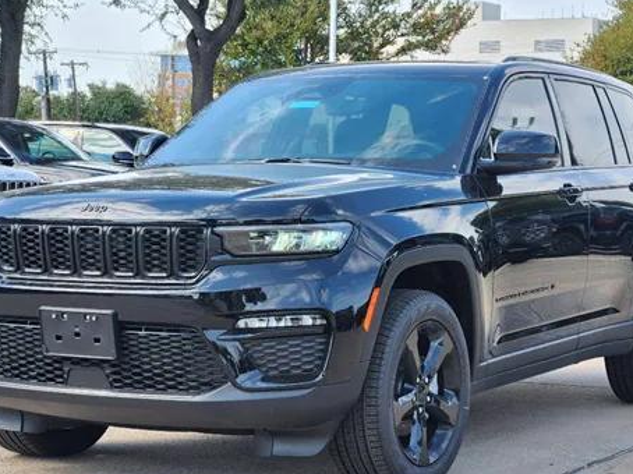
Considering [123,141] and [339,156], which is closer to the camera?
[339,156]

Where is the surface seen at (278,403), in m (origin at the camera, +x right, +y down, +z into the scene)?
(-0.13, 0.58, 5.24)

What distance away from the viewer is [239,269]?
5243mm

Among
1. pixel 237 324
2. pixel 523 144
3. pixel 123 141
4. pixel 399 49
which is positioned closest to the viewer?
pixel 237 324

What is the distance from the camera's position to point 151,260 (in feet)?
17.5

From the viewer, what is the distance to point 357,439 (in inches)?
216

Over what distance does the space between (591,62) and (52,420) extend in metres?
49.2

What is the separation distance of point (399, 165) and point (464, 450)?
1315 mm

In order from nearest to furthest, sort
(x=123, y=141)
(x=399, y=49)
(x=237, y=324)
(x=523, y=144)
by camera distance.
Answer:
(x=237, y=324) → (x=523, y=144) → (x=123, y=141) → (x=399, y=49)

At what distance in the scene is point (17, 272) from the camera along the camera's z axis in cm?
563

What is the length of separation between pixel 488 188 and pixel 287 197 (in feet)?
4.18

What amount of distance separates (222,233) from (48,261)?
72cm

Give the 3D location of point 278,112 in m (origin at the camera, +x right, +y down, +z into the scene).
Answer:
(-0.18, -0.58, 6.95)

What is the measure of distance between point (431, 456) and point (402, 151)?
4.55 ft

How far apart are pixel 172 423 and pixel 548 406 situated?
320 cm

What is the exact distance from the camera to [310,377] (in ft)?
17.2

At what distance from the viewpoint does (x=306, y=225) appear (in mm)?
5283

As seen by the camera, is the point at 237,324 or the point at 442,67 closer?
the point at 237,324

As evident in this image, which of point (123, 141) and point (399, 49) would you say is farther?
point (399, 49)

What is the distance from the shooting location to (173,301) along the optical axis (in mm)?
5246

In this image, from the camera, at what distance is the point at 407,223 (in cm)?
568

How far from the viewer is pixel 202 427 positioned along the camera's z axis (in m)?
5.34

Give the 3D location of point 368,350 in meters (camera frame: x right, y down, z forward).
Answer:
(0.19, 0.41, 5.38)
